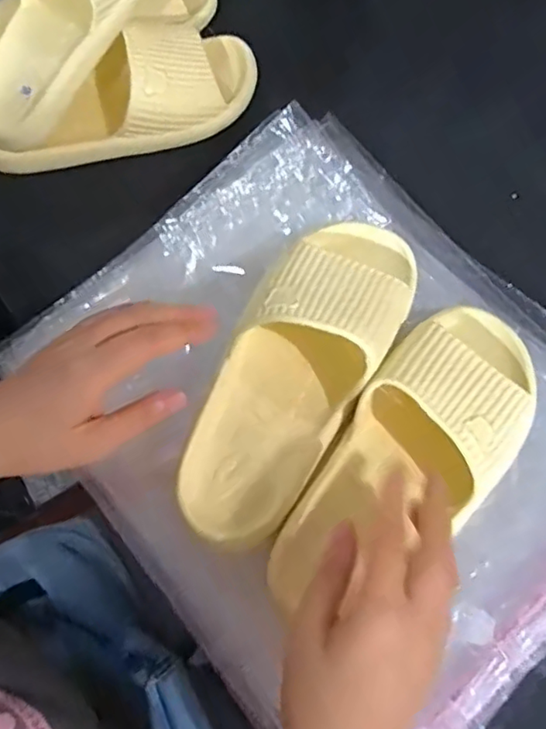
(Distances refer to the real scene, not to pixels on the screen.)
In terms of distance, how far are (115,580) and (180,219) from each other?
345mm

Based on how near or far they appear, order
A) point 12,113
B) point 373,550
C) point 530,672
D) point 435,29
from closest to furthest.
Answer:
1. point 373,550
2. point 530,672
3. point 12,113
4. point 435,29

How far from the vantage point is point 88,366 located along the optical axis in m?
0.315

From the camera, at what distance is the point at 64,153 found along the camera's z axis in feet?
1.611

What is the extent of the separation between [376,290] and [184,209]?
0.165m

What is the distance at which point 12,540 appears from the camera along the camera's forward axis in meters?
0.538

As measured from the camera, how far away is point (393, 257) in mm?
433

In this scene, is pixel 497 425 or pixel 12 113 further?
pixel 12 113

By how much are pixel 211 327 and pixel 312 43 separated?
0.378 metres

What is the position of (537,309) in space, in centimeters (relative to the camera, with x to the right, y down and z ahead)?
(20.2, -4.2, 43.8)

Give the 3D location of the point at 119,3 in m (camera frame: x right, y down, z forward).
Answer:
(-0.121, -0.284, 0.451)

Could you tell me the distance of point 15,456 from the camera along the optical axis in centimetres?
32.1

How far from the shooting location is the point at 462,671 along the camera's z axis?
0.349m

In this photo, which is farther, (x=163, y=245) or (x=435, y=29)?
(x=435, y=29)

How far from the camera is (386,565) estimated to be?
0.289 meters

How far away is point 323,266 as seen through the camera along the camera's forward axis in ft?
1.301

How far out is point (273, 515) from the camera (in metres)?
0.370

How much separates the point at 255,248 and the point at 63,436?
0.216 meters

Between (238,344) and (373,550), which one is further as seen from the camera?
(238,344)

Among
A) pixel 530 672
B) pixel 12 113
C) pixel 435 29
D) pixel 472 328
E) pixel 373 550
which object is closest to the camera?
pixel 373 550

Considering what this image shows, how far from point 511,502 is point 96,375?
0.287m

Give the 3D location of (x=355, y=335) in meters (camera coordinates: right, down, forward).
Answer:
(0.052, -0.018, 0.358)

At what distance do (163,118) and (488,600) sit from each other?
0.445 meters
